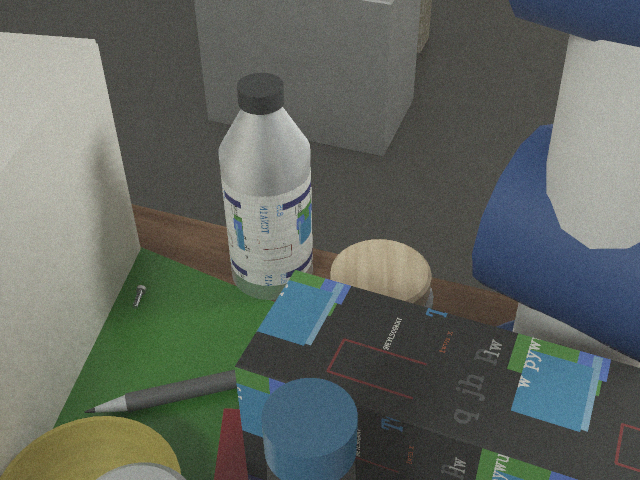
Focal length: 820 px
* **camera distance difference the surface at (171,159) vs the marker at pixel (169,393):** 1.806 meters
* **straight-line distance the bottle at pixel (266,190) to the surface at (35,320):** 0.166 meters
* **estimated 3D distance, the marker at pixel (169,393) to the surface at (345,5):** 1.695 meters
